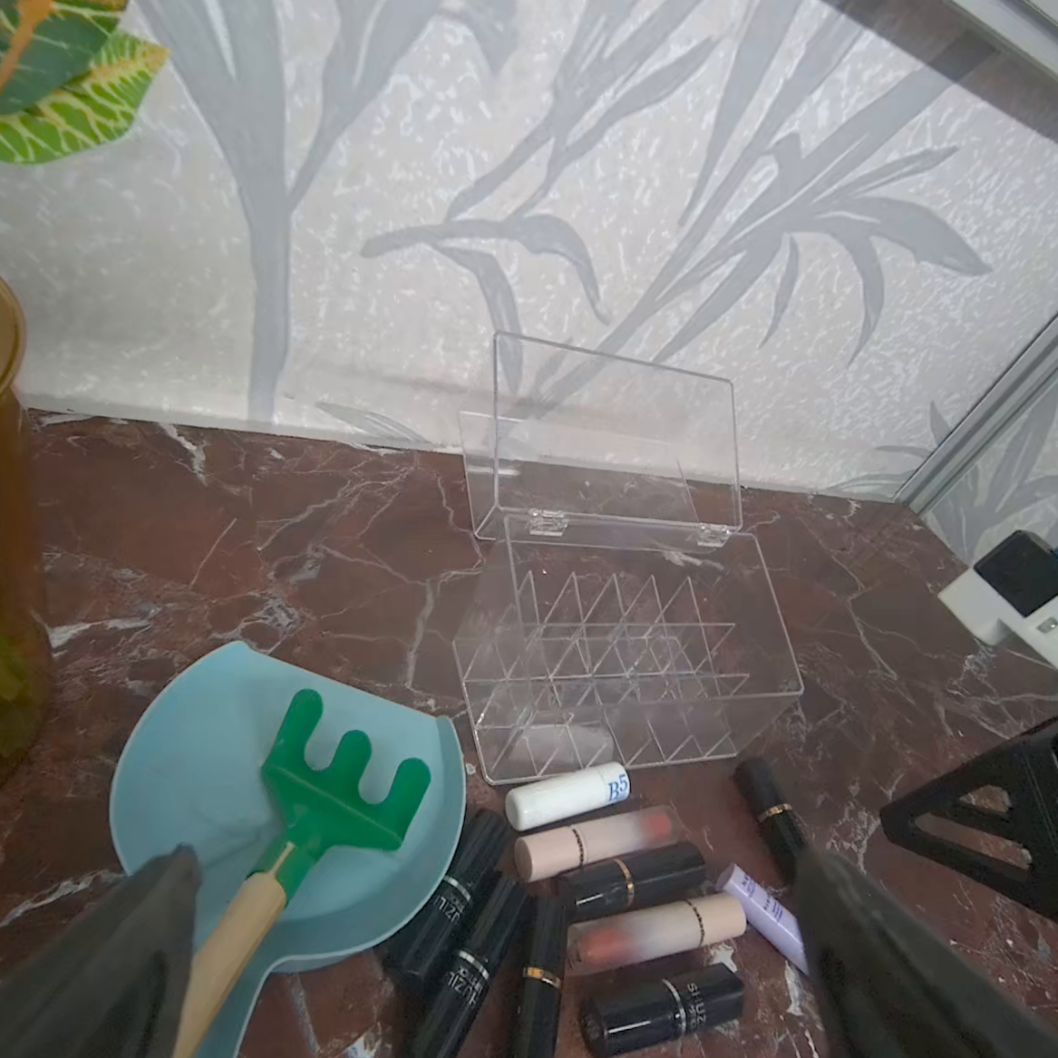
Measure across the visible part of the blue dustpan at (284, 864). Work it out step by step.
Real size: about 13.3 cm
Edges: (146, 710), (360, 950)
Apparent size = sqrt((360 - 146)^2 + (950 - 710)^2) = 322 px
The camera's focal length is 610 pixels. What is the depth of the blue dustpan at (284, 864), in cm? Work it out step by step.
Distance = focal length * real size / apparent size = 610 * 13.3 / 322 = 25.2 cm
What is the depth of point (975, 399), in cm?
74.5
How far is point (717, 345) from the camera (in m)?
0.582
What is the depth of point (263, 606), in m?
0.350
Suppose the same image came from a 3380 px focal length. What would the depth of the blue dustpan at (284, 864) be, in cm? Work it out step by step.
Distance = focal length * real size / apparent size = 3380 * 13.3 / 322 = 139.6 cm
